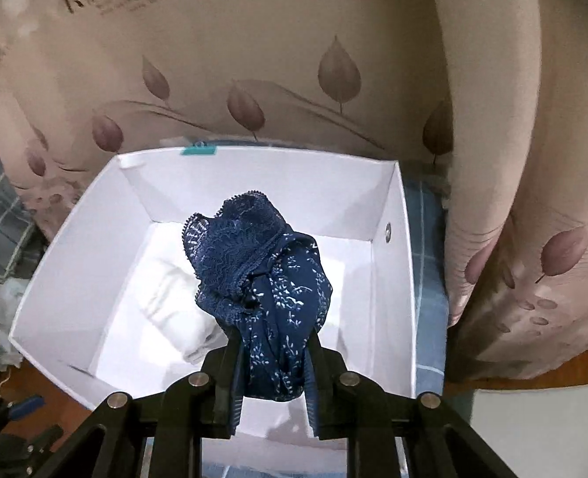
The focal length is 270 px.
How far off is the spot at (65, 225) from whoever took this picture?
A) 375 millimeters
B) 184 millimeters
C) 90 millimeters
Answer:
B
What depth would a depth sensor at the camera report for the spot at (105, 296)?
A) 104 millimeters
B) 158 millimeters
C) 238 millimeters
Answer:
C
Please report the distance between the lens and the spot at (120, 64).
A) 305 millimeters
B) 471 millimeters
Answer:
A
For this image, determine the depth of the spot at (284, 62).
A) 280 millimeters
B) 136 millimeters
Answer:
A
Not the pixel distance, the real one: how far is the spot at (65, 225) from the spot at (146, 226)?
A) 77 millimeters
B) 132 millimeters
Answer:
B
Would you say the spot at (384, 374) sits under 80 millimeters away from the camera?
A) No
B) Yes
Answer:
A
